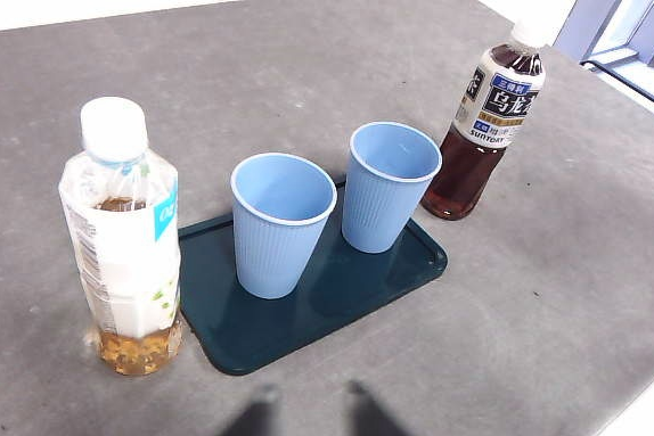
Suppose both were swapped for identical balls at the same spots. Which ball would appear larger, the bottle located at column 119, row 190 or the blue cup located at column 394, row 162?
(1) the bottle
(2) the blue cup

1

If we want the bottle located at column 119, row 190 and the blue cup less likely to touch, which way should the bottle located at column 119, row 190 be nudged sideways in the picture, left or right?
(1) left
(2) right

1

With fake shallow focus locked on the nearest part of the scene, which of the blue cup or the bottle located at column 119, row 190 would look crisper?
(1) the blue cup
(2) the bottle

2

Which way should I push the blue cup to get it farther from the bottle located at column 119, row 190: left or right, from the camera's view?
(1) right
(2) left

1

